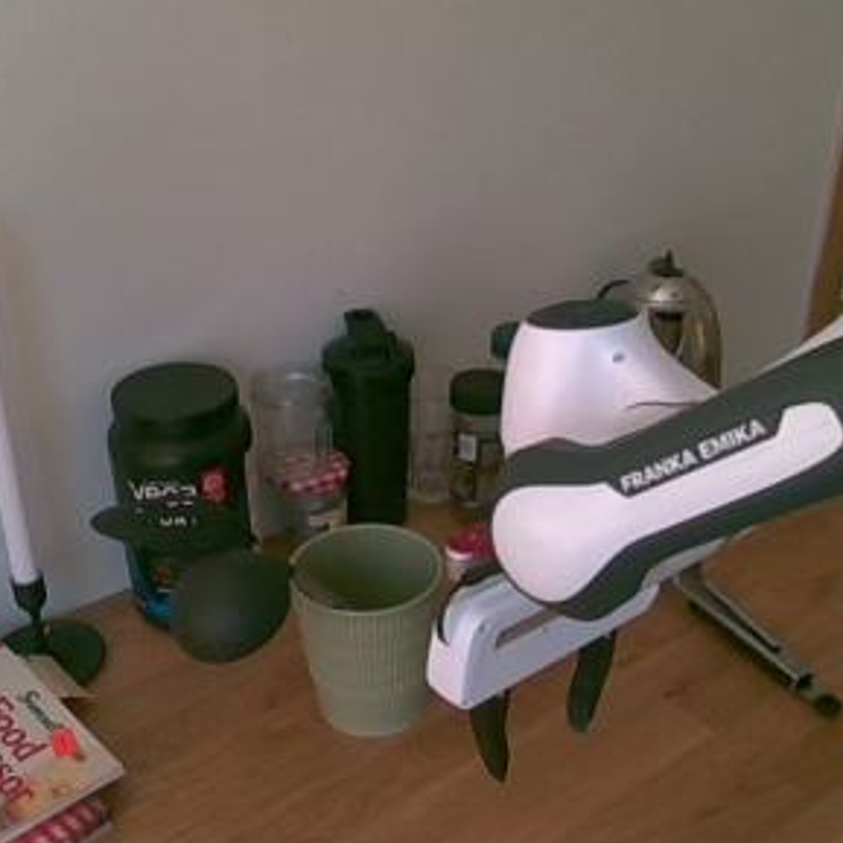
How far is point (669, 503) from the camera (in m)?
0.548
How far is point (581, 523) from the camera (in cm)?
58.1
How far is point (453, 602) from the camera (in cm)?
73.1
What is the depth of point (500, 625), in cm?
74.7
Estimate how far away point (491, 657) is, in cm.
75.5
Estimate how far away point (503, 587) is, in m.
0.752
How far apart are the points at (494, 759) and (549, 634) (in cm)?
11.0
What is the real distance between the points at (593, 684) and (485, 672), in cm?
13.9
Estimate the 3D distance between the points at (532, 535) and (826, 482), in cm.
15.7
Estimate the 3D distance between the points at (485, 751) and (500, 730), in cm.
3.3
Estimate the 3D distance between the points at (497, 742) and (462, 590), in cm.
14.3
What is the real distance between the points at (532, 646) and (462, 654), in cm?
6.4
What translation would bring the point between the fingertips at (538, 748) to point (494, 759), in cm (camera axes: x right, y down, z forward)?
-3.7, -0.1, -4.1
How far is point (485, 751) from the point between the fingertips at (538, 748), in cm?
5.6
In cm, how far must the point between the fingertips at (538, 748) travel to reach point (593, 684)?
6.5
